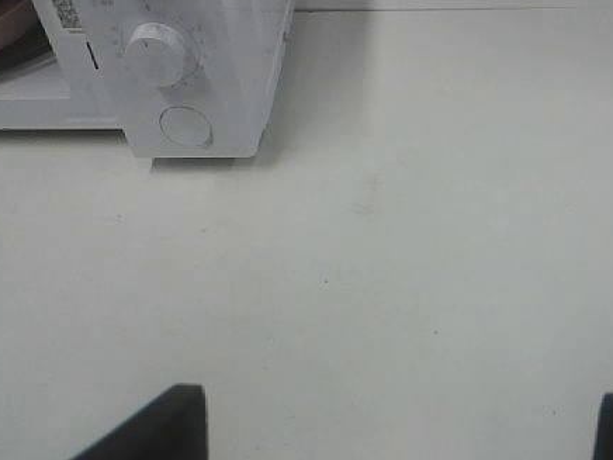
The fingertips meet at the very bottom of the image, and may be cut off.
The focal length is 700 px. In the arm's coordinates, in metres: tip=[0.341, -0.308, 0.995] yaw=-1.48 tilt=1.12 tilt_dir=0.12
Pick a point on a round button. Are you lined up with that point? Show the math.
Round button: pixel (184, 125)
Spot straight below the gripper: below the picture
Gap right in the picture ≈ -0.157 m
Gap up in the picture ≈ 0.346 m
Picture right, in the arm's axes = (cos(yaw), sin(yaw)) = (cos(-1.48), sin(-1.48)) = (0.091, -0.996)
Picture up, in the arm's axes = (-sin(yaw), cos(yaw)) = (0.996, 0.091)
Move = gap right * picture right + gap up * picture up = -0.157 * (0.091, -0.996) + 0.346 * (0.996, 0.091) = (0.330, 0.188) m
Target = tip + move = (0.341, -0.308) + (0.330, 0.188) = (0.671, -0.120) m
Length of the move = sqrt(0.330^2 + 0.188^2) = 0.380 m
Lined up (within 0.02 m)? 0.380 >= 0.02, so no
